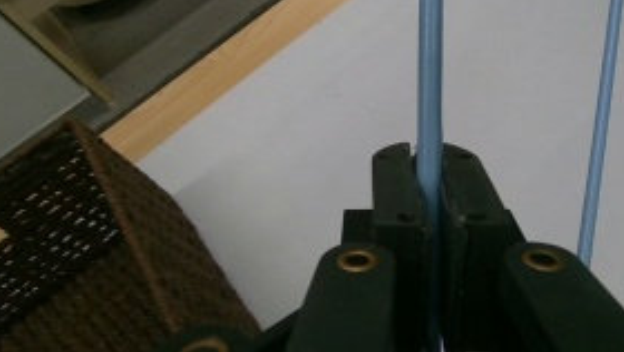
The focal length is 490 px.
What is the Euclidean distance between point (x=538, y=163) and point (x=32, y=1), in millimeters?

1364 mm

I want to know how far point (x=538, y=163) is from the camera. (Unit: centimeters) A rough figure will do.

34 cm

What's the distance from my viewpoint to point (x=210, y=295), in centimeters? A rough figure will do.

31 cm

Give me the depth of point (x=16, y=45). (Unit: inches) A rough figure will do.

51 in

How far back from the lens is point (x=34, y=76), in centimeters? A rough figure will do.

137 cm

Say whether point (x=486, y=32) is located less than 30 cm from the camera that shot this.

no

